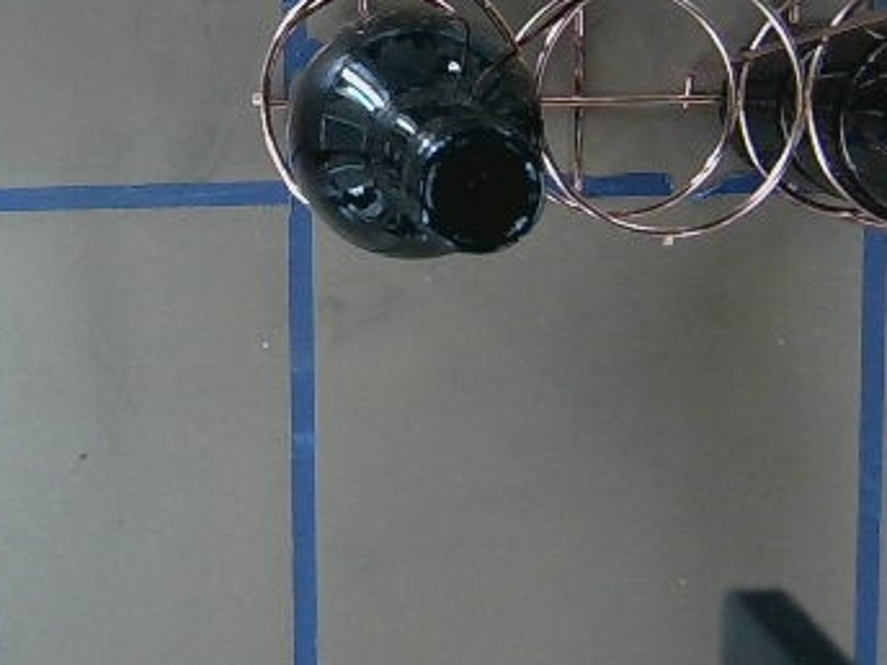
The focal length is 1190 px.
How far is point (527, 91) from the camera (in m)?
0.333
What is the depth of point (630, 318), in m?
0.494
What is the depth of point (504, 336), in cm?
49.5
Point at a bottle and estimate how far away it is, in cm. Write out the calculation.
Location: (385, 94)
Endpoints: (410, 12), (419, 256)
Size in pixels = √((419 - 410)² + (256 - 12)²) = 244 px
Physical size ≈ 6.9 cm
Distance from the camera = focal length × physical size / size in pixels = 1190 × 6.9 / 244 = 33.7 cm
